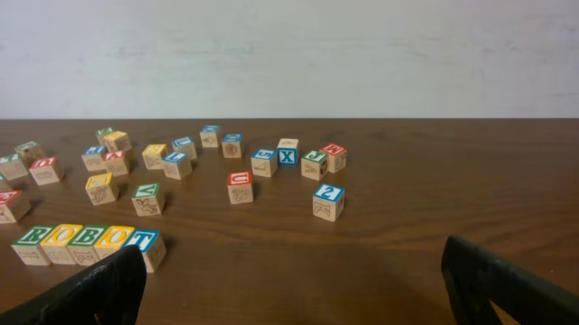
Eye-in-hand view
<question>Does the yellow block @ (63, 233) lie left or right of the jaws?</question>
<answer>left</answer>
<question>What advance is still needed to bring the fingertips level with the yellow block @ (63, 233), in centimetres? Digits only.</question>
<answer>17.7</answer>
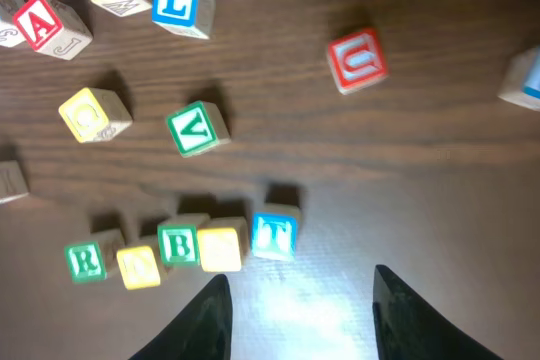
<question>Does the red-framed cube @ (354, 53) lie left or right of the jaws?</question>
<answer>right</answer>
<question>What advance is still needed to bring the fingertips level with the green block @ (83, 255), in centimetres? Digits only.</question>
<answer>12.8</answer>
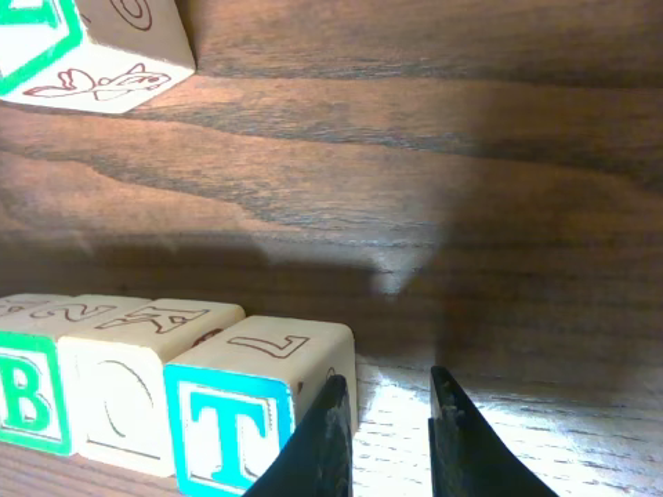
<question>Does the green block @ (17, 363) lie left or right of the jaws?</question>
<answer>left</answer>
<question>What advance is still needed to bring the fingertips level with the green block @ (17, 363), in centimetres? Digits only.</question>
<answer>1.2</answer>
